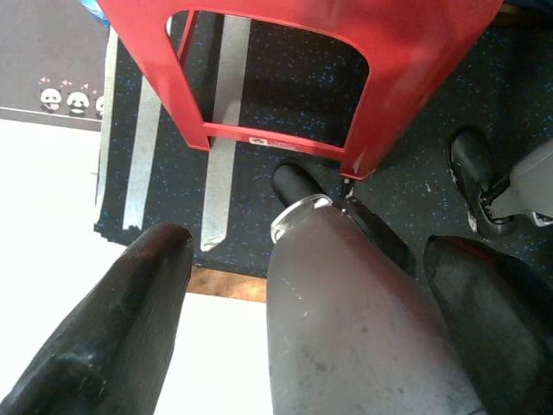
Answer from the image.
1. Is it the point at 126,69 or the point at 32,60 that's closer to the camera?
The point at 126,69
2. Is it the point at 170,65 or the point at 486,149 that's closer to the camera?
The point at 170,65
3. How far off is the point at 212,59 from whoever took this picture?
Around 61 centimetres
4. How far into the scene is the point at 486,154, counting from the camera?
Around 58 centimetres
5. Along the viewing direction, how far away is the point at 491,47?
Around 59 centimetres
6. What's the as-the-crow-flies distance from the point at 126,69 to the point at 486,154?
Around 63 centimetres
